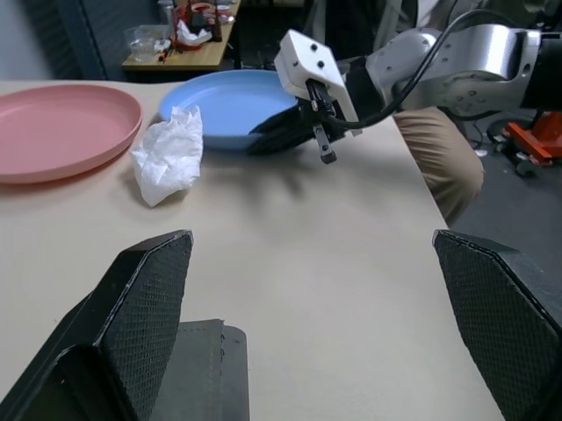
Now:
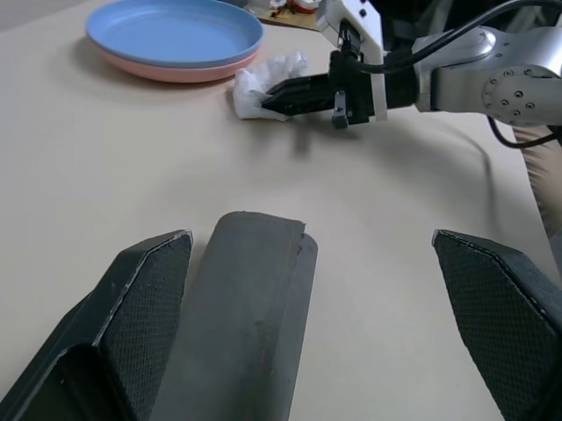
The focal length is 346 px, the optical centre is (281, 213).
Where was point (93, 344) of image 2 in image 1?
on the gripper
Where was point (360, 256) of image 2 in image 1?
[290, 321]
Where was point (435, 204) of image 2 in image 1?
[350, 237]
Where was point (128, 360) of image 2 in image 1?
on the gripper
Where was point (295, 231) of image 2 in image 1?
[212, 332]
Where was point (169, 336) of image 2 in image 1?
on the gripper
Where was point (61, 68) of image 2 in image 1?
out of view
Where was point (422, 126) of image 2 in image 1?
hidden
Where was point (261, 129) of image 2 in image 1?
[164, 206]
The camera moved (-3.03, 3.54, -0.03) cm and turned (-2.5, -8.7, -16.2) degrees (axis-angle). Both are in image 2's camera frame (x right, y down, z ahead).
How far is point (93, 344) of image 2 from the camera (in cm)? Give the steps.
In image 1: it moves with the camera, so can't triangulate
Depth by eye ~ 5.5 cm
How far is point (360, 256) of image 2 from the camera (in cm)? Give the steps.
In image 1: (290, 321)
Lens distortion: small
With the camera's turn undone = (290, 321) rotated by (2.5, 8.7, 16.2) degrees = (314, 311)
Disparity in y = 311 - 256 = 55 px
Pixels from centre = 311 - 213 = 98 px
Depth = (focal length * move down - pixels from centre * move ahead) / disparity = (346 * 3.54 - 98 * (-0.03)) / 55 = (1224.84 - (-2.94)) / 55 = 1227.78 / 55 = 22.3 cm
